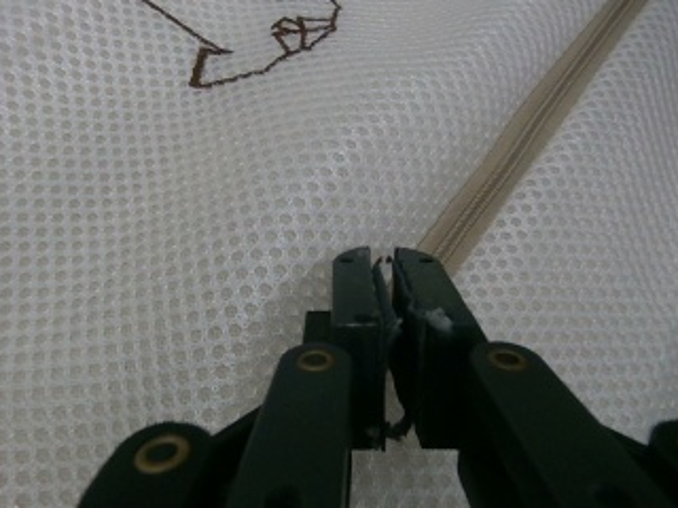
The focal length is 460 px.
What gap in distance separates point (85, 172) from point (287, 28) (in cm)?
8.9

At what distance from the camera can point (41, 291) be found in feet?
0.358

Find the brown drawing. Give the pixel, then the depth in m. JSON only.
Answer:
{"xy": [265, 49], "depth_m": 0.167}

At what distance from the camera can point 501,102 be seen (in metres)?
0.151

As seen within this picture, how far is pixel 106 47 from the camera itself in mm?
152

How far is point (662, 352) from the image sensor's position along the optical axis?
4.63 inches

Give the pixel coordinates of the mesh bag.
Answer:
(106, 263)

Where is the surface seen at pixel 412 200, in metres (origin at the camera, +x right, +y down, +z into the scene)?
(0.020, -0.015, 0.128)

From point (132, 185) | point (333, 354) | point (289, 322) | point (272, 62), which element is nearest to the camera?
point (333, 354)

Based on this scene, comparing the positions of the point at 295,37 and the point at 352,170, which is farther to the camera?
the point at 295,37

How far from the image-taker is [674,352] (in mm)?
119

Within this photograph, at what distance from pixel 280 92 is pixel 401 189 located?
6.3 cm

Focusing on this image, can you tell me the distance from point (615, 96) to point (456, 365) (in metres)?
0.132

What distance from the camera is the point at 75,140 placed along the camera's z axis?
14.2 cm

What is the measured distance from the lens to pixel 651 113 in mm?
159

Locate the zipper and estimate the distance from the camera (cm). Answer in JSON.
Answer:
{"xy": [522, 149], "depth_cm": 14.1}

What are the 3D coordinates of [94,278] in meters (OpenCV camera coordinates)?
(-0.060, 0.006, 0.113)

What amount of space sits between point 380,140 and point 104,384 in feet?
0.333

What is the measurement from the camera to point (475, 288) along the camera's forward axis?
0.380 feet

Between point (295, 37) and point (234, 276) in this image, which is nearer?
point (234, 276)
